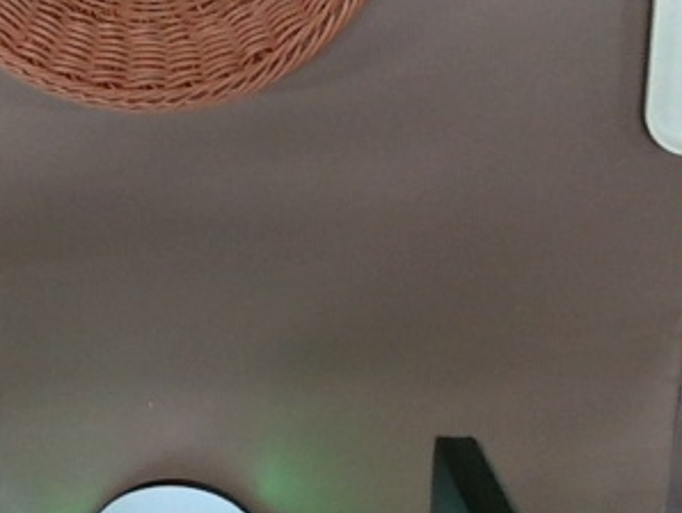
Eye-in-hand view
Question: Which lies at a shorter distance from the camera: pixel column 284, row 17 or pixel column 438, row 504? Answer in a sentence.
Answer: Between pixel column 284, row 17 and pixel column 438, row 504, the one more in the foreground is pixel column 438, row 504.

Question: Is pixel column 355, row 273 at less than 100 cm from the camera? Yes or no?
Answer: Yes.

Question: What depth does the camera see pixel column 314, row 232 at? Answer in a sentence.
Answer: The estimated depth of pixel column 314, row 232 from the camera is 61.5 cm.

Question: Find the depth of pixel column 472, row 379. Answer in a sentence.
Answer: In camera coordinates, pixel column 472, row 379 has a depth of 68.9 cm.

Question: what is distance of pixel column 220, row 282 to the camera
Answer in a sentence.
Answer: In camera coordinates, pixel column 220, row 282 has a depth of 63.2 cm.

